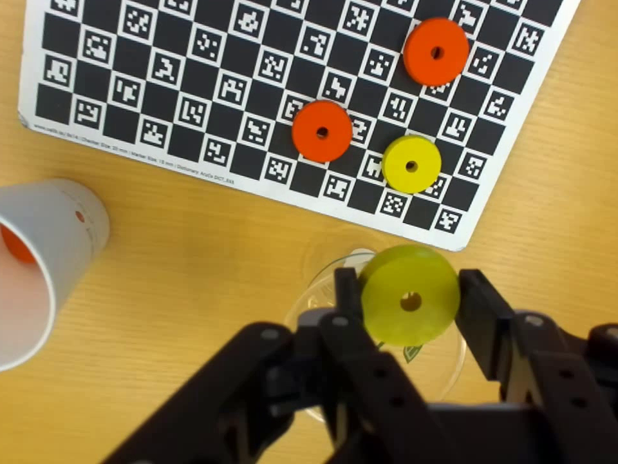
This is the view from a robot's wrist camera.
white cup (x, y) = x=62, y=215
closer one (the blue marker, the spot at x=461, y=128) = Not found.
board in view = Y.
the spot at x=413, y=372 depth estimate = 0.368 m.
d(the spot at x=60, y=317, the spot at x=615, y=96) = 0.409 m.
